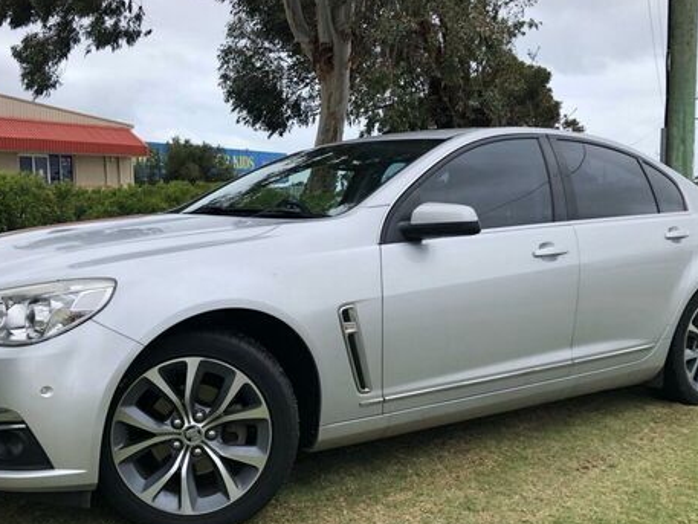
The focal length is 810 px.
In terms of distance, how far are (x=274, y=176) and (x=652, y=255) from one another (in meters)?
2.08

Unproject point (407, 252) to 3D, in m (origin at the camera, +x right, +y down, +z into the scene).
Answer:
(0.24, -0.04, 3.46)

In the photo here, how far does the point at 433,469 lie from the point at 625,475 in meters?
0.86

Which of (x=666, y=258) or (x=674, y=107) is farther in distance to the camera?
(x=674, y=107)

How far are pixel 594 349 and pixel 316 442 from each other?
166 centimetres

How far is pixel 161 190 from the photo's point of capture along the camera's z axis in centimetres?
1134

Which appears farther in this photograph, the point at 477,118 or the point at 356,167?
the point at 477,118

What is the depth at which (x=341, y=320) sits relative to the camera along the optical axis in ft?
10.6

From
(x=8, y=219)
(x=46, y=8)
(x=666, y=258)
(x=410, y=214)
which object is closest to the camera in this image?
(x=410, y=214)

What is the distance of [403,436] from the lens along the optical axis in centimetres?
421

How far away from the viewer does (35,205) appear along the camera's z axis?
884 centimetres

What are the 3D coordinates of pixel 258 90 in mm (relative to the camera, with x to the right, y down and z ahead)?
(-2020, -3828, 18241)

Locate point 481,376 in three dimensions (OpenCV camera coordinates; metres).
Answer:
(0.60, 0.52, 3.68)

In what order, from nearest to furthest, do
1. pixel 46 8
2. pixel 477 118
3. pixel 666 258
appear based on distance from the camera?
pixel 666 258 < pixel 46 8 < pixel 477 118

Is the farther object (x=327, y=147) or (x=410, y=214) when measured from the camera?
(x=327, y=147)

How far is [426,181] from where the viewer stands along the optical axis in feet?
12.2

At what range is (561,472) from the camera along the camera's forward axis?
3.72 metres

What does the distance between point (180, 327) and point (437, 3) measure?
30.7ft

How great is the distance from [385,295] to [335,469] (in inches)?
36.7

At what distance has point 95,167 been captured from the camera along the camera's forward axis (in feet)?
128

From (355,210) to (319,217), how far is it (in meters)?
0.15

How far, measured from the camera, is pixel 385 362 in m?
3.35

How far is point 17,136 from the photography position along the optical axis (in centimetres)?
3399
